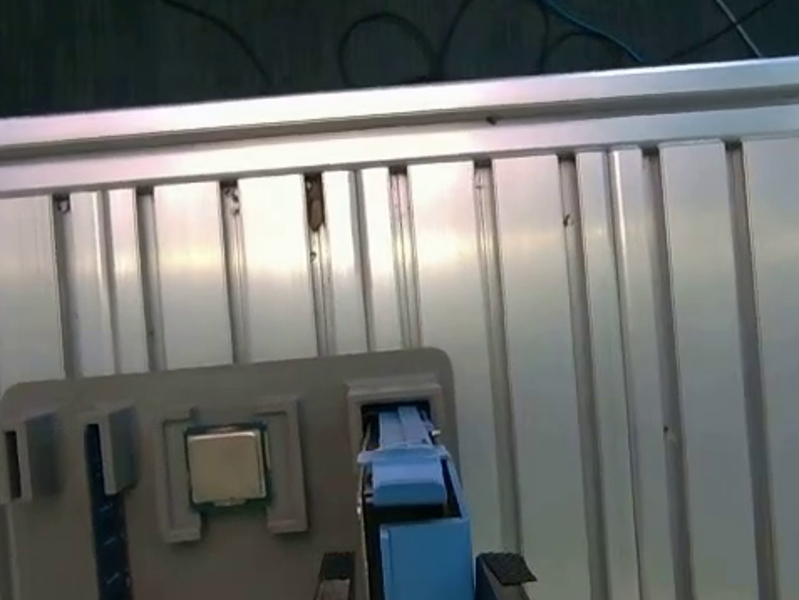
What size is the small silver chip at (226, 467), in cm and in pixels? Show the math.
Physical size ≈ 3.3 cm
Endpoints: (189, 470), (265, 464)
Size in the image = sqrt((265 - 189)^2 + (470 - 464)^2) = 76 px
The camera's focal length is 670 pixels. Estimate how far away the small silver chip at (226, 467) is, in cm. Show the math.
Depth = focal length * physical size / size in the image = 670 * 3.3 / 76 = 29.1 cm
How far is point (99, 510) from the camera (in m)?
0.28
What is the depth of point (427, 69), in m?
1.16
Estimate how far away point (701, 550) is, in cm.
31.2
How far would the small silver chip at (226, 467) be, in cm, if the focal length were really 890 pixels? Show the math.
Depth = focal length * physical size / size in the image = 890 * 3.3 / 76 = 38.6 cm
